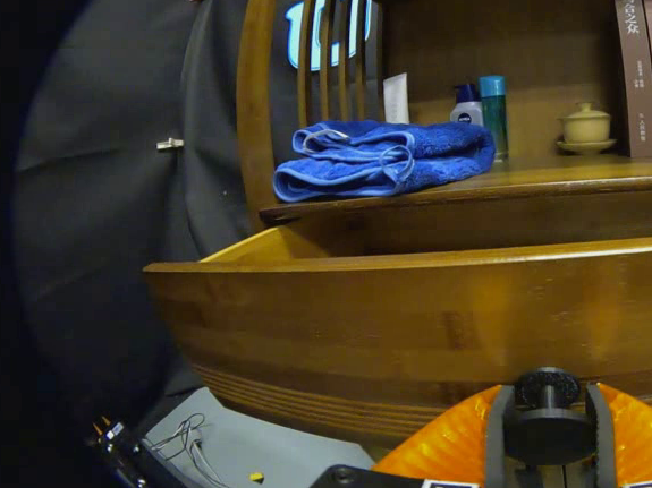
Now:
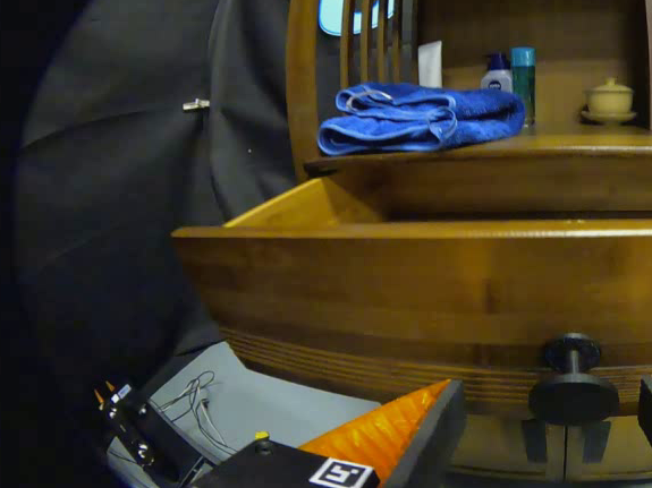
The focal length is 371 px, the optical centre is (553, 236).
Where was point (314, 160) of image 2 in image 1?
[270, 207]
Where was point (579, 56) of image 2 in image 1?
[552, 81]
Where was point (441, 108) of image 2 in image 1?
[398, 146]
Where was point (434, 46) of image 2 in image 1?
[399, 79]
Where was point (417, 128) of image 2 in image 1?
[372, 170]
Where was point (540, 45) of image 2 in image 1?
[510, 73]
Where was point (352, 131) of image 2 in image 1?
[306, 176]
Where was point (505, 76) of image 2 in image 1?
[474, 108]
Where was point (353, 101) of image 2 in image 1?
[309, 141]
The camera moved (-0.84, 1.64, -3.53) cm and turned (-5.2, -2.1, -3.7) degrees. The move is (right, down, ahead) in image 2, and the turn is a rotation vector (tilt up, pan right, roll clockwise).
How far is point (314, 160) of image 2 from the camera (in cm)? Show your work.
Same point in image 1: (270, 207)
Lens distortion: too large to triangulate
Depth by eye ≈ 31.6 cm
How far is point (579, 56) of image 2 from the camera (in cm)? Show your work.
Same point in image 1: (552, 81)
Lens distortion: too large to triangulate
Depth by eye ≈ 56.8 cm
